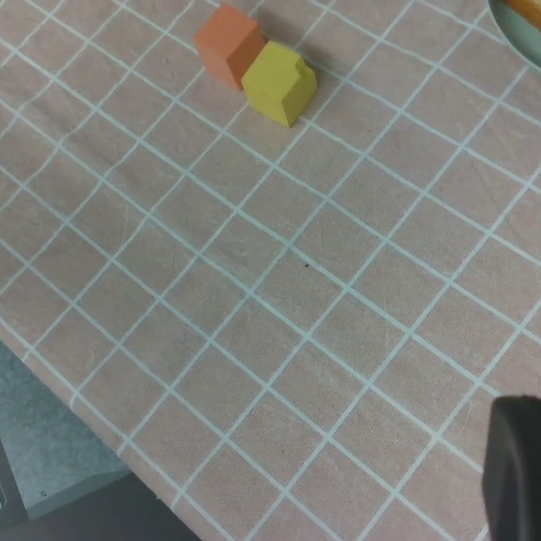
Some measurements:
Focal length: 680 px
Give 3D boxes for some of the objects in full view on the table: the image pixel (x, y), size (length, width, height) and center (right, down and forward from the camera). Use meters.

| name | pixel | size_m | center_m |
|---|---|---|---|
| yellow block | [279, 84] | [0.036, 0.036, 0.039] | [0.007, -0.123, 0.467] |

